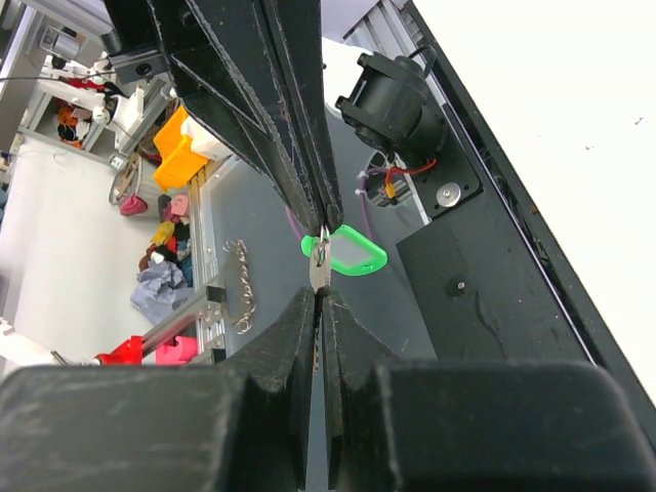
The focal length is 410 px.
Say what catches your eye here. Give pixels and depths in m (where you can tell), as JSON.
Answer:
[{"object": "bright green tag", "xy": [349, 251], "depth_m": 0.157}, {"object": "small silver key", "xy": [320, 269], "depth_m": 0.141}, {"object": "thin keyring", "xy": [326, 238]}]

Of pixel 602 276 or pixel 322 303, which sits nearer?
pixel 322 303

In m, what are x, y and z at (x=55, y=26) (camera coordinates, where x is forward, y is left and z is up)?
(0.716, 0.484, 0.392)

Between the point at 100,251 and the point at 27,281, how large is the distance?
419mm

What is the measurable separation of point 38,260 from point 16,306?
10.91 inches

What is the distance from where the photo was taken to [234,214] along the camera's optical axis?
2.578ft

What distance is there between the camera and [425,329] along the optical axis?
1.476ft

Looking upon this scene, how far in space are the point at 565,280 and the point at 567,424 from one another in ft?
1.294

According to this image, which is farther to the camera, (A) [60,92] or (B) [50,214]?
(B) [50,214]

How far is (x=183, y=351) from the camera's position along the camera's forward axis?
29.94 inches

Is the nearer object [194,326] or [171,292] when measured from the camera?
[194,326]

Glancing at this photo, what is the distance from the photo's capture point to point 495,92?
18.21 inches

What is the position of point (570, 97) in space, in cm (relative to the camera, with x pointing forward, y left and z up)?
(40.3, -24.7, 14.8)

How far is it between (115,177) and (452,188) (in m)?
2.737

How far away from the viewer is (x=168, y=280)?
230.5 centimetres

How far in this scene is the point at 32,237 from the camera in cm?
214.4

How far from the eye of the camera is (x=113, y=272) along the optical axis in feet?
7.740

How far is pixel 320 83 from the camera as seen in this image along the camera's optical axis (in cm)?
12.3
